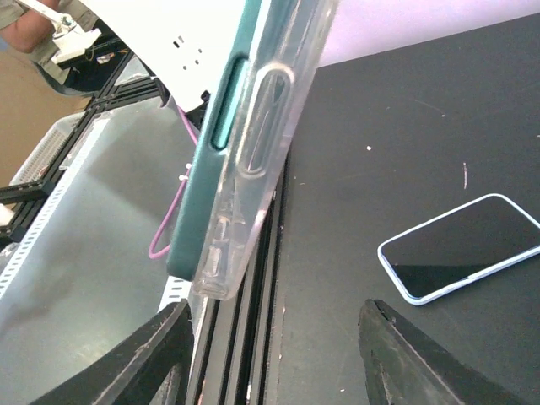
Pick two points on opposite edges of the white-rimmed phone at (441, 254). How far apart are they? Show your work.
Physical size ≈ 15.5 cm
Opposite edges: (390, 277), (530, 216)
Apparent size = √((530 - 390)² + (277 - 216)²) = 153 px
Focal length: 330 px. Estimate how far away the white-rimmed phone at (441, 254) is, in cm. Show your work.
Depth = focal length · physical size / apparent size = 330 · 15.5 / 153 = 33.4 cm
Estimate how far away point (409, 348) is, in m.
0.064
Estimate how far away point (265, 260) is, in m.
0.427
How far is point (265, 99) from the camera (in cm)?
8.4
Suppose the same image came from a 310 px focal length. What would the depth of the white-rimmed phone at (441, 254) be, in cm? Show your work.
Depth = focal length · physical size / apparent size = 310 · 15.5 / 153 = 31.4 cm
